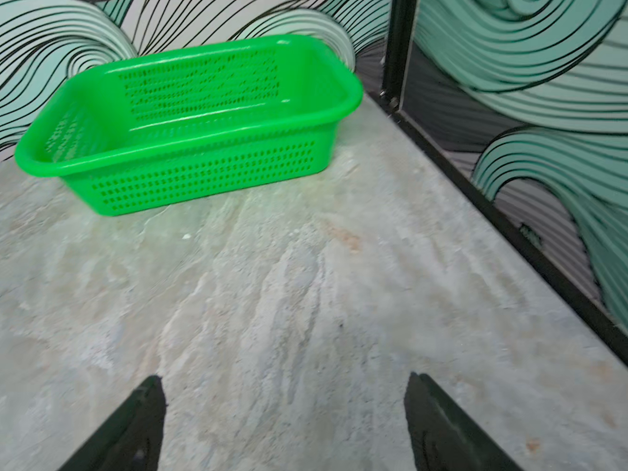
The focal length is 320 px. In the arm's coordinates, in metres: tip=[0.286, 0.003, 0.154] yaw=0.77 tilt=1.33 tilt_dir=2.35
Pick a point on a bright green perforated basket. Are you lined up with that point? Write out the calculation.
Bright green perforated basket: pixel (200, 170)
Going straight down, the gripper lands: below the image
Gap right in the image ≈ -0.092 m
Gap up in the image ≈ 0.259 m
Image right, in the arm's axes = (cos(yaw), sin(yaw)) = (cos(0.77), sin(0.77)) = (0.718, 0.696)
Image up, in the arm's axes = (-sin(yaw), cos(yaw)) = (-0.696, 0.718)
Move = gap right · image right + gap up · image up = -0.092 · (0.718, 0.696) + 0.259 · (-0.696, 0.718) = (-0.246, 0.122) m
Target = tip + move = (0.286, 0.003) + (-0.246, 0.122) = (0.040, 0.125) m
Distance to move = √((-0.246)² + 0.122²) = 0.275 m
Lined up (within 0.02 m)? 0.275 ≥ 0.02, so no
